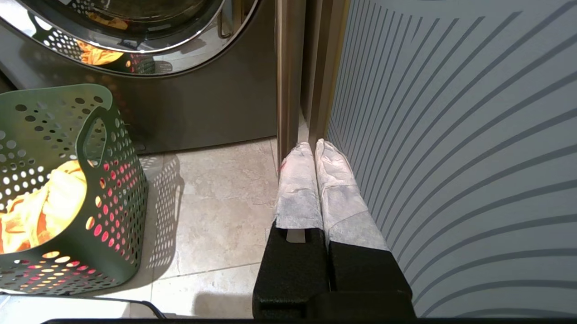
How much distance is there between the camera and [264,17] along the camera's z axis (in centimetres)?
63.7

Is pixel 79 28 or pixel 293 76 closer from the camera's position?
pixel 293 76

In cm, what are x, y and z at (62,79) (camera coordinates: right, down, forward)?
(-52.6, -19.2, 67.3)

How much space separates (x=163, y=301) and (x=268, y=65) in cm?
60.9

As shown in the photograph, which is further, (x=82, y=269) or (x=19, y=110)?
(x=19, y=110)

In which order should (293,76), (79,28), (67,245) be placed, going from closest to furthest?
1. (293,76)
2. (67,245)
3. (79,28)

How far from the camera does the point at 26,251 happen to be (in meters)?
0.421

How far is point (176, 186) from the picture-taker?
0.847 metres

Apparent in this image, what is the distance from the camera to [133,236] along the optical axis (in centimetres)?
66.5

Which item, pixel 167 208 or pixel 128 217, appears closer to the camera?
pixel 128 217

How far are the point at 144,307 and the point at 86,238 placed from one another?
0.790ft

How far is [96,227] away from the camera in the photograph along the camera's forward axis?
51.0cm

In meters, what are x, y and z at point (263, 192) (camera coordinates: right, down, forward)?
(-0.075, 0.087, 0.844)

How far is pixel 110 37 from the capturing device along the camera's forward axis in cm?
60.8

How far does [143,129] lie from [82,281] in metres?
0.409

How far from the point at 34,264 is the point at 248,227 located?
434mm

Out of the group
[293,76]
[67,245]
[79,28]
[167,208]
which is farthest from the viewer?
[167,208]

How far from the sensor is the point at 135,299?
2.160ft

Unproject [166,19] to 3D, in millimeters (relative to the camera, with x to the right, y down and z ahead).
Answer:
(-264, -309, 628)

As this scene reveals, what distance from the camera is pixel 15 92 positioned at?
61.4 cm

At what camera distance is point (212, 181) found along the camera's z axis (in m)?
0.864

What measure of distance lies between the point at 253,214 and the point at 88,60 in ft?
1.730

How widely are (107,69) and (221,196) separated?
1.367 feet
